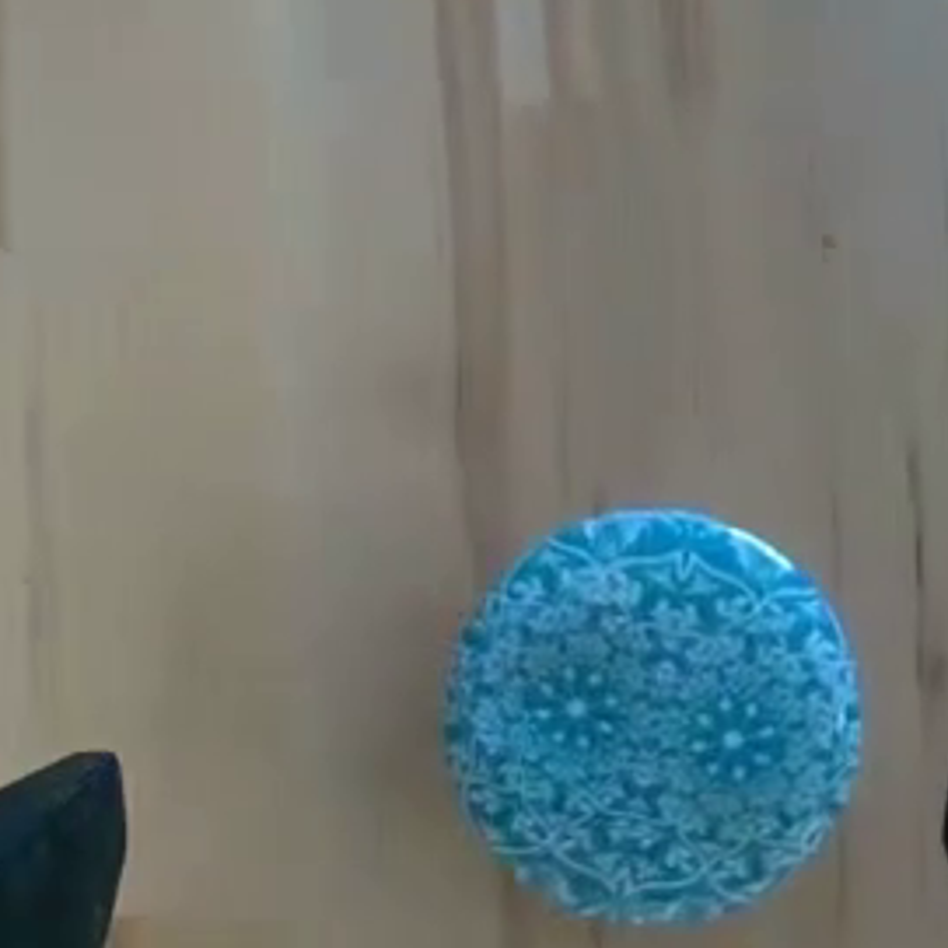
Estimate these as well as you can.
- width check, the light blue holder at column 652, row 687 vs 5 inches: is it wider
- No.
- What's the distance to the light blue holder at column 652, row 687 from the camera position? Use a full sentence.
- The distance from the camera to the light blue holder at column 652, row 687 is 6.3 inches.
